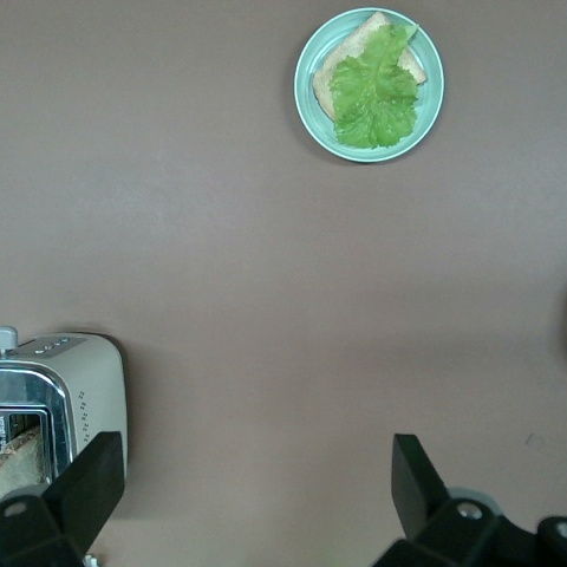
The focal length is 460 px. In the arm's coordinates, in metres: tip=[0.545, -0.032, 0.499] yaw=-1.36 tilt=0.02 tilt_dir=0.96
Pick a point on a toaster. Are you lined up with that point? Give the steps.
Toaster: pixel (50, 390)
Where the gripper would land: (284, 306)
Offset right in the picture: about -0.257 m
Offset up in the picture: about -0.070 m
Picture right, in the arm's axes = (cos(yaw), sin(yaw)) = (cos(-1.36), sin(-1.36)) = (0.209, -0.978)
Picture up, in the arm's axes = (-sin(yaw), cos(yaw)) = (0.978, 0.209)
Move = offset right * picture right + offset up * picture up = -0.257 * (0.209, -0.978) + (-0.070) * (0.978, 0.209) = (-0.122, 0.237) m
Goal = tip + move = (0.545, -0.032) + (-0.122, 0.237) = (0.423, 0.205) m
Distance to move = sqrt((-0.122)^2 + 0.237^2) = 0.267 m
Lined up (within 0.02 m)? 0.267 >= 0.02, so no
